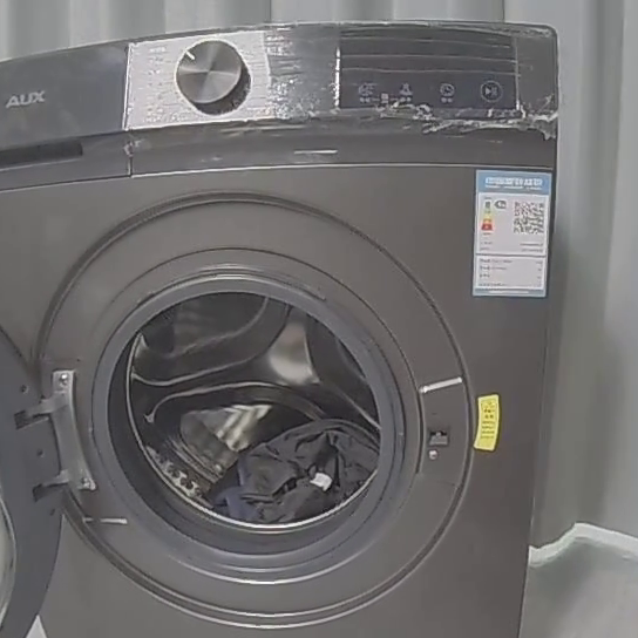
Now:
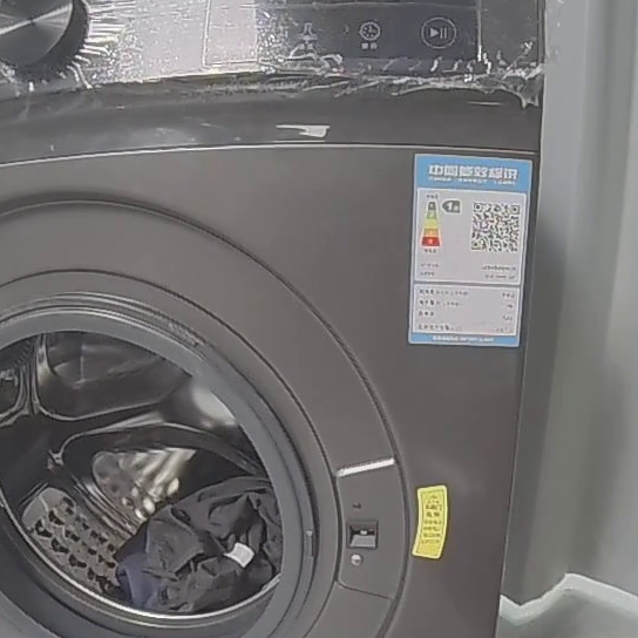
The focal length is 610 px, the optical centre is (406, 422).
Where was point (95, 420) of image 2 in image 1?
[186, 384]
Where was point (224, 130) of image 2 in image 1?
[347, 153]
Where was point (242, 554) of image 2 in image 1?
[322, 480]
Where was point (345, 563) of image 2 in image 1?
[424, 458]
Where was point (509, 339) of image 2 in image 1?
[540, 295]
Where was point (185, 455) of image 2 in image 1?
[260, 412]
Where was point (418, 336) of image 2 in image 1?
[478, 290]
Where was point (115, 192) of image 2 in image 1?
[268, 194]
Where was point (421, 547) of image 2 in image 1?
[480, 441]
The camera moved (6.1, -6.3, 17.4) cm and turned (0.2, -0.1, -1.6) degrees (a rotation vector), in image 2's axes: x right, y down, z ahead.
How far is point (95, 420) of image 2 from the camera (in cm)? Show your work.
Same point in image 1: (186, 384)
Lens distortion: too large to triangulate
Estimated depth ≈ 72.0 cm
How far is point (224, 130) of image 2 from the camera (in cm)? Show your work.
Same point in image 1: (347, 153)
Lens distortion: too large to triangulate
Estimated depth ≈ 32.0 cm
